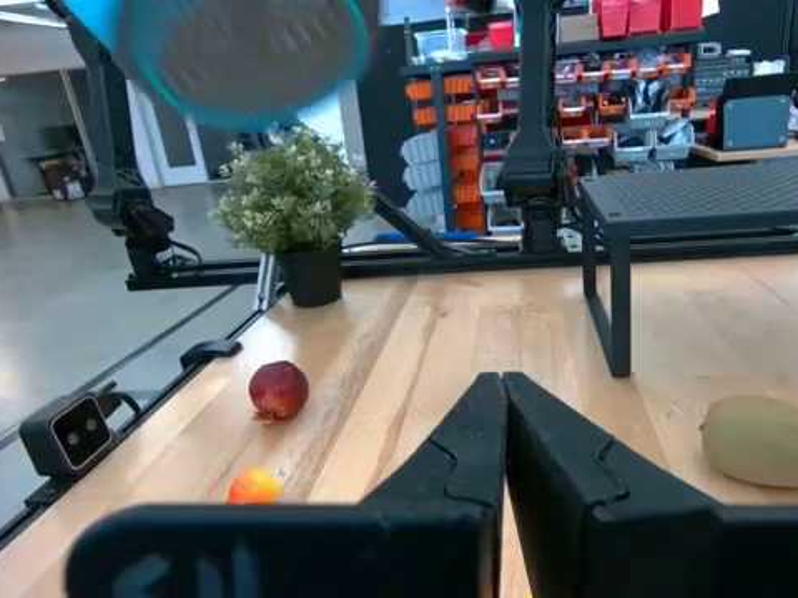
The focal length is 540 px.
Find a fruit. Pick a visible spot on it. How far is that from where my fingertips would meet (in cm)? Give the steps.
Where the fingertips would meet: pixel (498, 392), depth: about 10.9 cm
Fruit: pixel (770, 446), depth: about 30.8 cm
Ahead = object depth - fingertip depth = 30.8 - 10.9 = 19.9 cm
Right of the fingertips: about 17.7 cm
Down from the fingertips: about 6.5 cm
Distance = sqrt(ahead^2 + right^2 + down^2) = sqrt(19.9^2 + 17.7^2 + 6.5^2) = 27.4 cm
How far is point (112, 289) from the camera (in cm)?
374.3
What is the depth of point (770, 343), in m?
0.48
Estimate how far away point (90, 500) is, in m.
0.37
